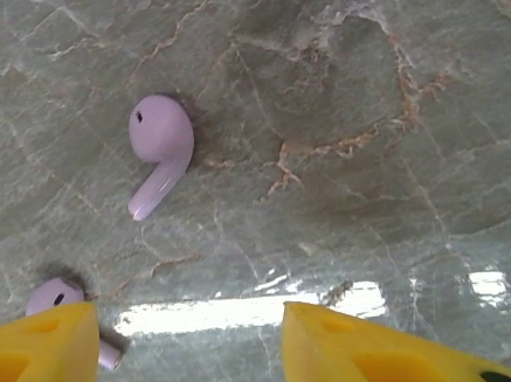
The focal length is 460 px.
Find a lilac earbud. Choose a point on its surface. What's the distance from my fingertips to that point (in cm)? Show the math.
Where the fingertips would meet: pixel (190, 322), depth: about 9.3 cm
Lilac earbud: pixel (161, 131), depth: about 10.4 cm
Ahead = object depth - fingertip depth = 10.4 - 9.3 = 1.1 cm
Right of the fingertips: about -0.6 cm
Down from the fingertips: about -4.0 cm
Total distance = sqrt(ahead^2 + right^2 + down^2) = sqrt(1.1^2 + (-0.6)^2 + (-4.0)^2) = 4.2 cm
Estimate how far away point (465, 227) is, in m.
0.105
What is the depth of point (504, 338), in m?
0.110
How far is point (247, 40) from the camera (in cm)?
10.6
